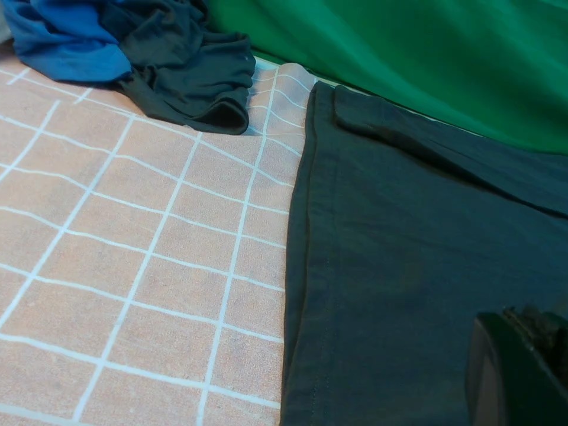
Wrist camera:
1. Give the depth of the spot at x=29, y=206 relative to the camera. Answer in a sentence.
The camera is 12.4 inches from the spot at x=29, y=206.
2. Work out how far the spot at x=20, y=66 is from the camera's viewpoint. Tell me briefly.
Somewhere near 16.6 inches.
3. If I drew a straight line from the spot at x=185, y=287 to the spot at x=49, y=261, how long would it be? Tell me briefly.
2.8 inches or so.
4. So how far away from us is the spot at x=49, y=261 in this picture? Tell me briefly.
Estimated at 11.3 inches.
